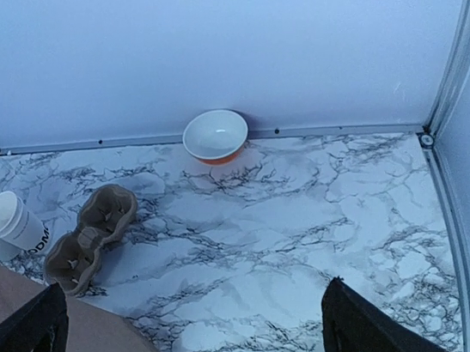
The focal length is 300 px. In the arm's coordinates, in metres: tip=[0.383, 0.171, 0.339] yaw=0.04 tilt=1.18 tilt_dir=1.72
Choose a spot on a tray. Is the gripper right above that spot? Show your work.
Tray: pixel (93, 233)
Spot straight below the gripper: (257, 348)
Error right in the picture ≈ -0.248 m
Error up in the picture ≈ 0.185 m
Picture right, in the arm's axes = (cos(yaw), sin(yaw)) = (cos(0.04), sin(0.04)) = (0.999, 0.040)
Picture up, in the arm's axes = (-sin(yaw), cos(yaw)) = (-0.040, 0.999)
Move = error right × picture right + error up × picture up = -0.248 × (0.999, 0.040) + 0.185 × (-0.040, 0.999) = (-0.255, 0.175) m
Target = tip + move = (0.383, 0.171) + (-0.255, 0.175) = (0.128, 0.346) m
Distance to move = √((-0.255)² + 0.175²) = 0.309 m
Lined up (within 0.02 m)? 0.309 ≥ 0.02, so no
